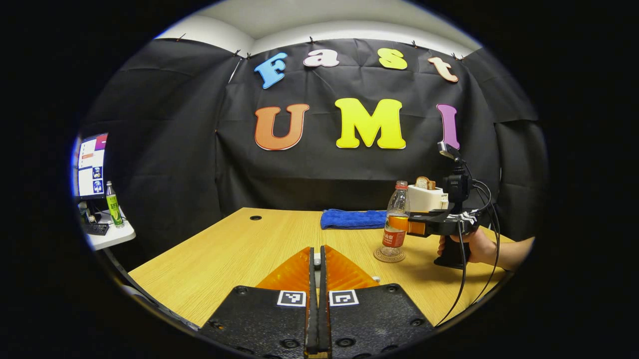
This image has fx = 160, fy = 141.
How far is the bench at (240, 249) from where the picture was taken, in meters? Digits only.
0.360
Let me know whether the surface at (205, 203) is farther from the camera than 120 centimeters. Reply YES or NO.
NO
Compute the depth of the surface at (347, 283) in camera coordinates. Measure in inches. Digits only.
3.2
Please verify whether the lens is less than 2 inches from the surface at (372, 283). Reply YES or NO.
NO
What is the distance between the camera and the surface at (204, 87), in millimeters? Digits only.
579
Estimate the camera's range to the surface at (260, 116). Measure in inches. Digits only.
31.0
